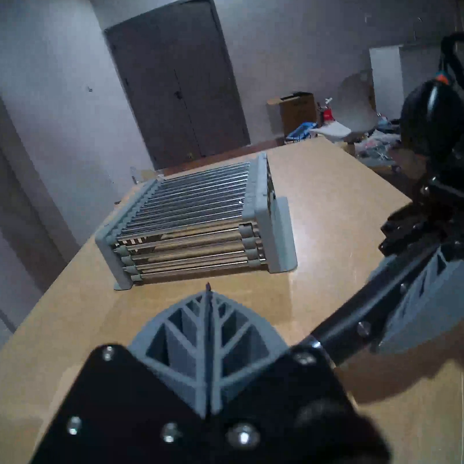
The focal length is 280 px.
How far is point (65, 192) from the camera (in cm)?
194.7
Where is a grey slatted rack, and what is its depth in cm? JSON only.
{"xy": [215, 219], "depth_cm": 32.9}
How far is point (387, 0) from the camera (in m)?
3.174
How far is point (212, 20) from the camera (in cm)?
347.3
